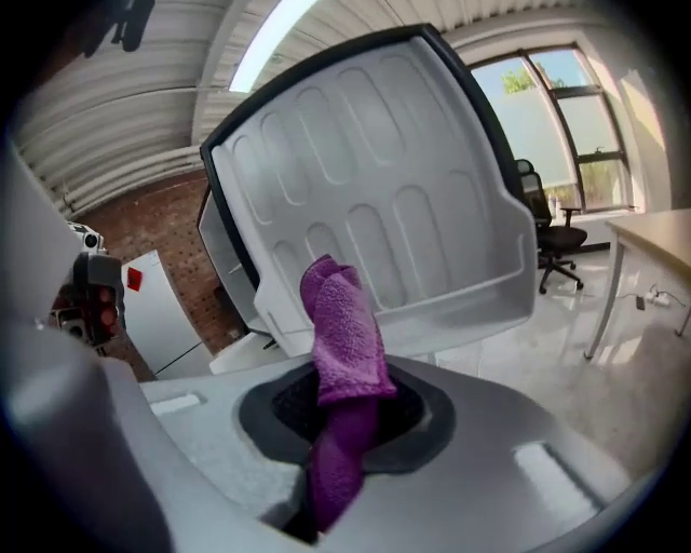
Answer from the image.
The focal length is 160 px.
[INFO] pixel [298, 377] or pixel [292, 148] in front: Pixel [298, 377].
[INFO] pixel [422, 225] z-depth: 0.170 meters.
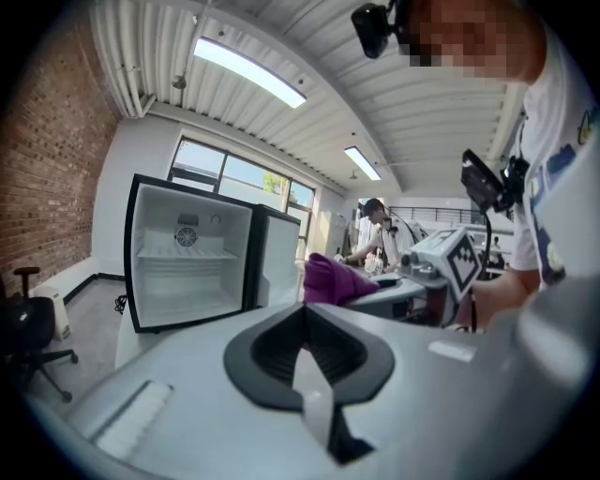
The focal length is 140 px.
[INFO] pixel [308, 223] or pixel [230, 136] in front: Pixel [230, 136].
[INFO] pixel [304, 189] z-depth: 3.649 meters.
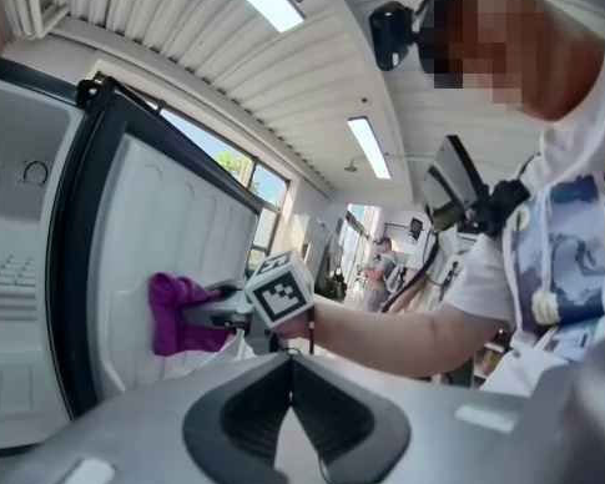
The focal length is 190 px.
[INFO] pixel [282, 231] or pixel [122, 225] in front: Pixel [122, 225].
[INFO] pixel [166, 115] z-depth: 1.744 meters.
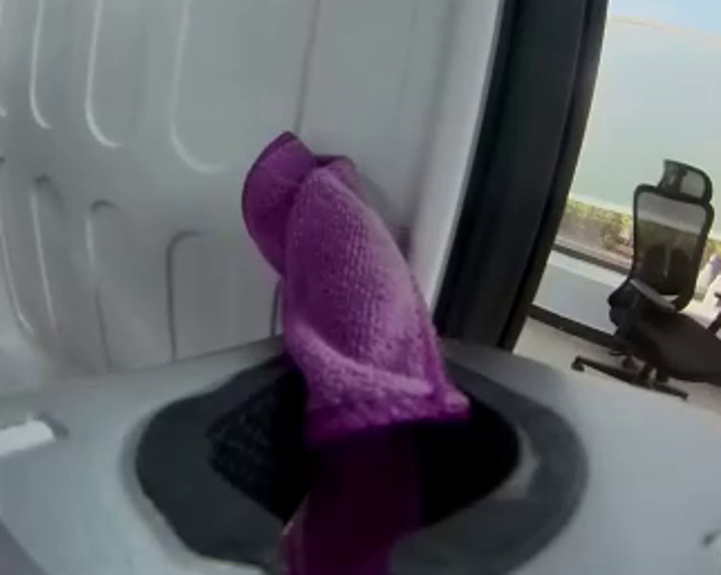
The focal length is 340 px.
[INFO] pixel [357, 142] or pixel [130, 164] in front: Pixel [357, 142].
[INFO] pixel [444, 54] z-depth: 0.087 meters.
